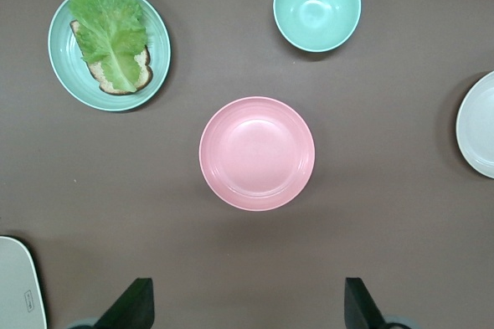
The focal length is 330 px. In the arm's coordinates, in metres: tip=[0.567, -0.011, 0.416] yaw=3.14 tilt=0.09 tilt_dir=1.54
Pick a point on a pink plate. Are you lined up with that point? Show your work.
Pink plate: pixel (257, 146)
Spot straight below the gripper: (265, 155)
Error right in the image ≈ -0.014 m
Error up in the image ≈ 0.017 m
Image right, in the arm's axes = (cos(yaw), sin(yaw)) = (cos(3.14), sin(3.14)) = (-1.000, 0.002)
Image up, in the arm's axes = (-sin(yaw), cos(yaw)) = (-0.002, -1.000)
Move = error right × image right + error up × image up = -0.014 × (-1.000, 0.002) + 0.017 × (-0.002, -1.000) = (0.014, -0.017) m
New position = tip + move = (0.567, -0.011) + (0.014, -0.017) = (0.581, -0.028) m
Distance to move = √(0.014² + (-0.017)²) = 0.022 m
Lined up (within 0.02 m)? 0.022 ≥ 0.02, so no
